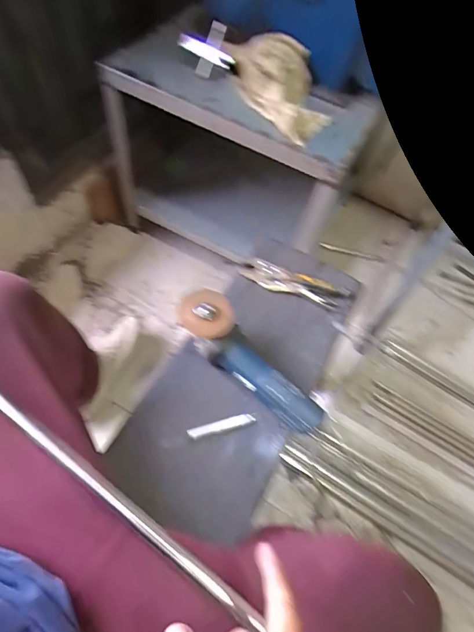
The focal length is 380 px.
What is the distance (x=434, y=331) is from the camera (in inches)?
46.92

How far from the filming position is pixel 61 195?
111.6 cm

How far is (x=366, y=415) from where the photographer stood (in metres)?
1.03

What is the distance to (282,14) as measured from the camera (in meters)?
0.74

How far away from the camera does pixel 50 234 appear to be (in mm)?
1193

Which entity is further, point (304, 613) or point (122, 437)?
point (122, 437)

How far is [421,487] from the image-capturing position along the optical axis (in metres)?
0.95

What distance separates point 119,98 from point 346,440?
3.343 ft

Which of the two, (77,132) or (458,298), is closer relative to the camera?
(77,132)

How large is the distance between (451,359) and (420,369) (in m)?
0.10

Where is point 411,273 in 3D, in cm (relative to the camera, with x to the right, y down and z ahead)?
(48.6, -11.9, 104.9)

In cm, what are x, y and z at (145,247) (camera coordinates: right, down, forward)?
(-30.5, -23.0, 125.8)

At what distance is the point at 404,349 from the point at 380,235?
0.46 metres

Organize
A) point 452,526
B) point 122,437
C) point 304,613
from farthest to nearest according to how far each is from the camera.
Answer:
point 452,526 > point 122,437 > point 304,613

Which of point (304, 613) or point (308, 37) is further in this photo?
point (308, 37)

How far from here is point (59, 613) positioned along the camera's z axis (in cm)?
30.3

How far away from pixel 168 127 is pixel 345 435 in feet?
3.07

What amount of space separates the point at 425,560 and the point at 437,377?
50.8cm

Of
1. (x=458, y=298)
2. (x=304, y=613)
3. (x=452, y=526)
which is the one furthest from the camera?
(x=458, y=298)

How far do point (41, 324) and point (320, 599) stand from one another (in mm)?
488

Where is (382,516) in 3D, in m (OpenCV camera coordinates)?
(0.367, 0.507, 0.951)

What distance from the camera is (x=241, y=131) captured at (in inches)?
35.51

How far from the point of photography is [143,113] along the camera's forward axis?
907 millimetres
